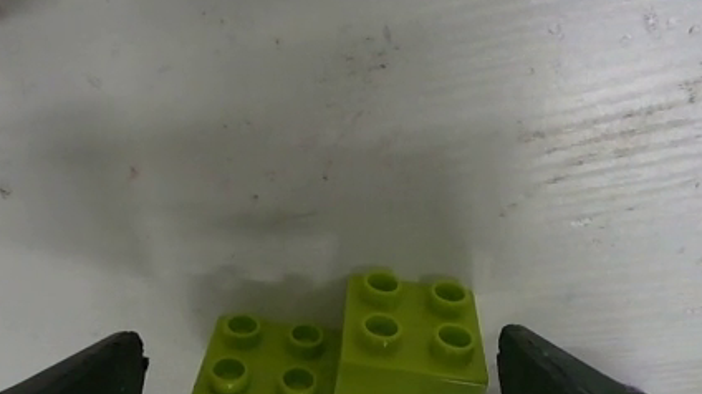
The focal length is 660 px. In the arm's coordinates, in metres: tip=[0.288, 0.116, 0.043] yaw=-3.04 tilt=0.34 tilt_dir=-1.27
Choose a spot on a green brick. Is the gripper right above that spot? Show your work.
Green brick: pixel (411, 356)
Spot straight below the gripper: (327, 294)
Error right in the image ≈ 0.021 m
Error up in the image ≈ 0.002 m
Image right, in the arm's axes = (cos(yaw), sin(yaw)) = (cos(-3.04), sin(-3.04)) = (-0.995, -0.101)
Image up, in the arm's axes = (-sin(yaw), cos(yaw)) = (0.101, -0.995)
Move = error right · image right + error up · image up = 0.021 · (-0.995, -0.101) + 0.002 · (0.101, -0.995) = (-0.021, -0.004) m
Target = tip + move = (0.288, 0.116) + (-0.021, -0.004) = (0.267, 0.112) m
Length of the move = √((-0.021)² + (-0.004)²) = 0.021 m
Lined up (within 0.02 m)? 0.021 ≥ 0.02, so no
